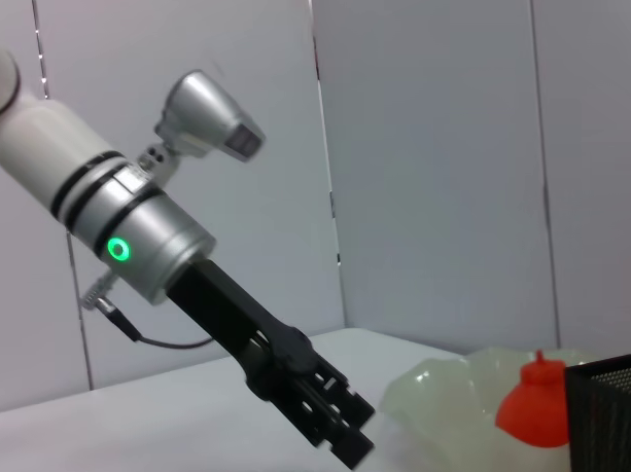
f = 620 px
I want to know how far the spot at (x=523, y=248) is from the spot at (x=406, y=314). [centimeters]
Around 24.2cm.
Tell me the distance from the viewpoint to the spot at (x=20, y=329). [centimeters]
Around 79.4cm.
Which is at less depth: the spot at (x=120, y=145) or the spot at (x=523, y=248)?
The spot at (x=523, y=248).
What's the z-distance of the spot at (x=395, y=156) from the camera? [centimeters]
Around 88.1cm.
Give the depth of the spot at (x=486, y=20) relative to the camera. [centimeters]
Around 71.9cm.
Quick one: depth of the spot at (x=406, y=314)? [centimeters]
Around 91.3cm.
